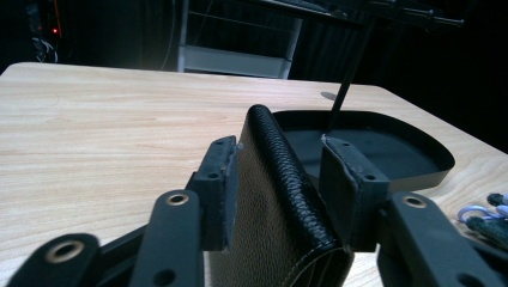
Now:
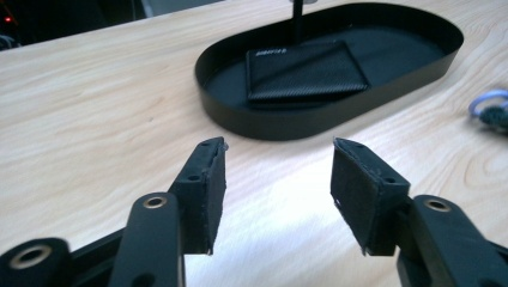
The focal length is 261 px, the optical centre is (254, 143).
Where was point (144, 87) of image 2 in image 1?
[207, 129]
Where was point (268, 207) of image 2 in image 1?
hidden
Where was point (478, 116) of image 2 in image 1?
[464, 222]
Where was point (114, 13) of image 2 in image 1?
[149, 52]
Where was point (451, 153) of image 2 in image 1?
hidden
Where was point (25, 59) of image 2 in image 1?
[108, 78]
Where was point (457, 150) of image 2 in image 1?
hidden
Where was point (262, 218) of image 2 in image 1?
hidden
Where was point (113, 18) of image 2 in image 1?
[146, 56]
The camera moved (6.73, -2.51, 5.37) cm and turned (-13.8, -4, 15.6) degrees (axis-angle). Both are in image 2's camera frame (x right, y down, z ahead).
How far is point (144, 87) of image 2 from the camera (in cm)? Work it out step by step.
In image 1: (207, 129)
Lens distortion: small
Without the rotation = (207, 129) rotated by (13.8, 4, -15.6) degrees = (213, 76)
Shift in x = 213 - 144 = 69 px
Pixels from centre = 213 - 254 = -41 px
Depth = (focal length * move right - pixels from centre * move ahead) / shift = (261 * 6.73 - (-41) * 5.37) / 69 = (1756.53 - (-220.17)) / 69 = 1976.7 / 69 = 28.6 cm
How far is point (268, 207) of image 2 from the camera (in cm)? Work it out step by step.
In image 1: hidden, so can't triangulate
Depth ≈ 17.5 cm
